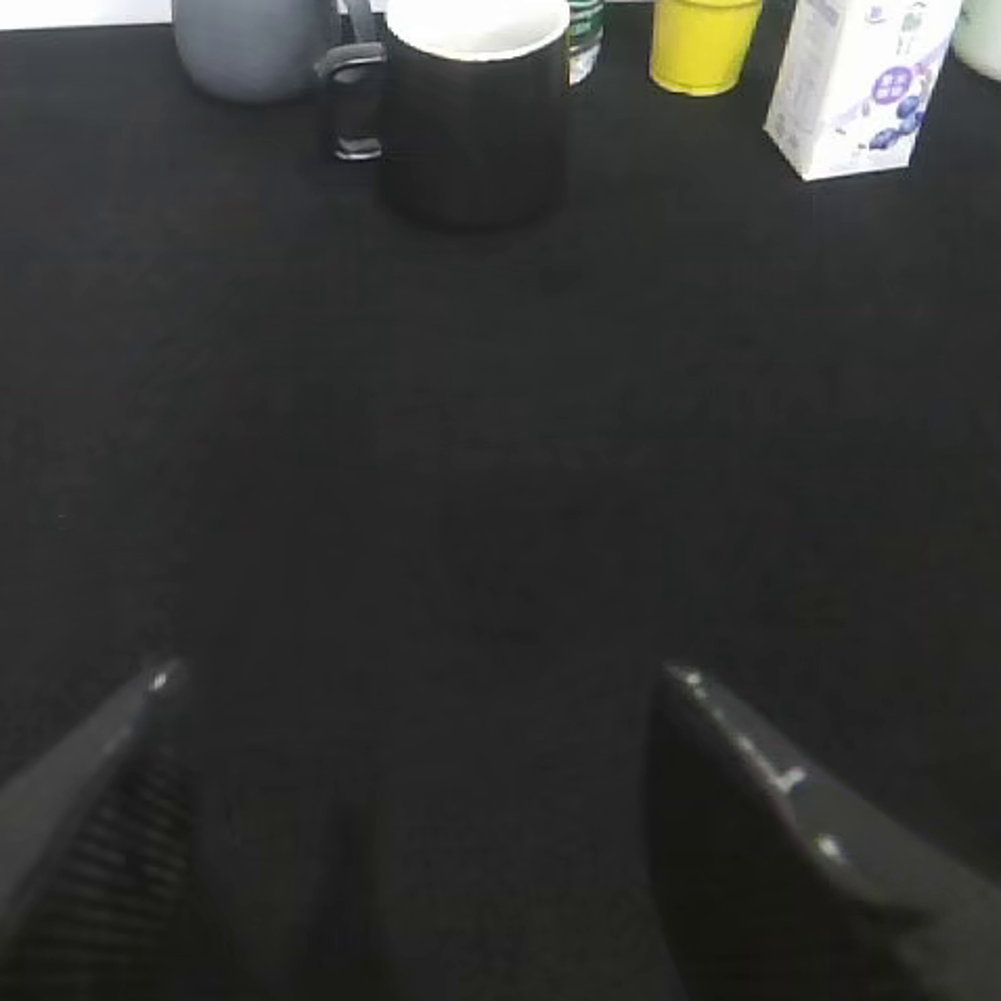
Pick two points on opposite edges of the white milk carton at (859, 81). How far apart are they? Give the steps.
Physical size: about 6.7 cm
Endpoints: (784, 62), (928, 99)
Size in the image = sqrt((928 - 784)^2 + (99 - 62)^2) = 149 px
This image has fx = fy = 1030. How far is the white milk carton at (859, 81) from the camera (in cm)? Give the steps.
Depth = focal length * physical size / size in the image = 1030 * 6.7 / 149 = 46.3 cm
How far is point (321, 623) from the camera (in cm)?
33.7
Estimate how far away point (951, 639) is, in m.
0.328
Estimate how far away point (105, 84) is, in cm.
58.4
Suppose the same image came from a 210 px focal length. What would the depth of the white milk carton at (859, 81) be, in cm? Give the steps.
Depth = focal length * physical size / size in the image = 210 * 6.7 / 149 = 9.4 cm
